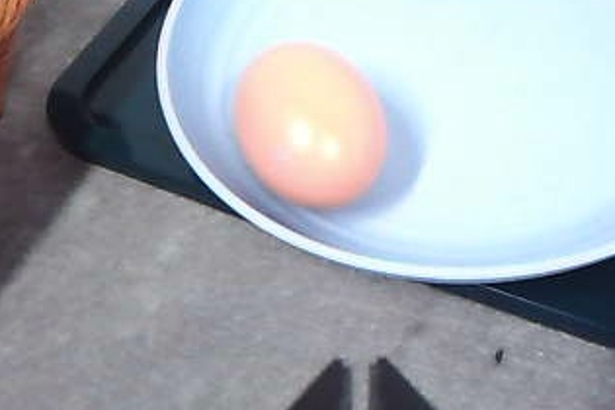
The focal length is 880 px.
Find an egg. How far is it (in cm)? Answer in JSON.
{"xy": [311, 122], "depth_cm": 24.9}
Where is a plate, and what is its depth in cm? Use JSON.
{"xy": [571, 40], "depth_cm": 30.4}
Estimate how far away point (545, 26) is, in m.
0.31
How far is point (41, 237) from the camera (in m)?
0.28
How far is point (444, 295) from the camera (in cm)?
25.9
